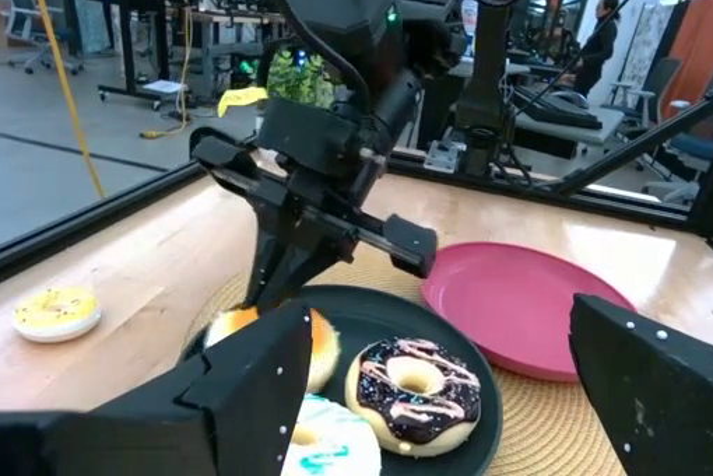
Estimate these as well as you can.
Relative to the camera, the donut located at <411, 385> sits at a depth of 276 mm.
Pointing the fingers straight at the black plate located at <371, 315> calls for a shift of 30 mm left and 131 mm down.
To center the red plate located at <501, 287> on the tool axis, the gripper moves 93 mm right and 150 mm down.
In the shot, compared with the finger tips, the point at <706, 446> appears lower.
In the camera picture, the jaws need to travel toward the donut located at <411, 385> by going down.
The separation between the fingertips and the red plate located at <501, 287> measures 350 mm.
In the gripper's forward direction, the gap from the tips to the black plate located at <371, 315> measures 216 mm.
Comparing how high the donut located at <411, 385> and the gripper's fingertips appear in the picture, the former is lower.
